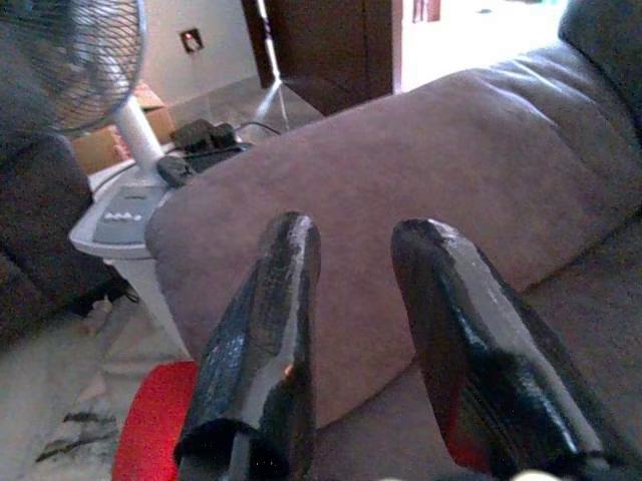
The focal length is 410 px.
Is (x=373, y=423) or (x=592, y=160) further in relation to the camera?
(x=592, y=160)

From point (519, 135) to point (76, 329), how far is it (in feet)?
3.560

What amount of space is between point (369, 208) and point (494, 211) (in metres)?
0.126

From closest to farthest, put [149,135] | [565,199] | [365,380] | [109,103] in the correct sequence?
[365,380]
[565,199]
[109,103]
[149,135]

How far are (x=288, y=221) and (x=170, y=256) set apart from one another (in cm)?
30.6

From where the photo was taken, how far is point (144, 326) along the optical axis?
1002 millimetres

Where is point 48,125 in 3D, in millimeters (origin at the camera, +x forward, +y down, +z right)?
(544, -149, -367)

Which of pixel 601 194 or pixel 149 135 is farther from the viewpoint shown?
pixel 149 135

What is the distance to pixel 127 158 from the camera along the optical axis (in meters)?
0.970

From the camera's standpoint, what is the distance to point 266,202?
362mm

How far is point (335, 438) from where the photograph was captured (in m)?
0.358

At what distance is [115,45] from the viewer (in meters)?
0.476

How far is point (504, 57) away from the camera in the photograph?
538mm

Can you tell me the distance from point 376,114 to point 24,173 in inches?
29.69

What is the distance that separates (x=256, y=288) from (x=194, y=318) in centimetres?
30.0

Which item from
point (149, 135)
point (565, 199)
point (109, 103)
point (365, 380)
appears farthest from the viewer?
point (149, 135)

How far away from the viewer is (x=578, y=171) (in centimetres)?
43.3

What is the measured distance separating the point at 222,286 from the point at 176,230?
7.9 cm

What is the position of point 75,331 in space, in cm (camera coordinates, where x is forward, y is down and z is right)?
(102.5, 24.2, -62.3)

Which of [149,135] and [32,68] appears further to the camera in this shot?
[149,135]

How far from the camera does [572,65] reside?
0.500 meters

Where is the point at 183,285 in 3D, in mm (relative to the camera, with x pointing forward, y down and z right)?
(352, 43, -120)

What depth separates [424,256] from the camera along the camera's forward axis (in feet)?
0.258
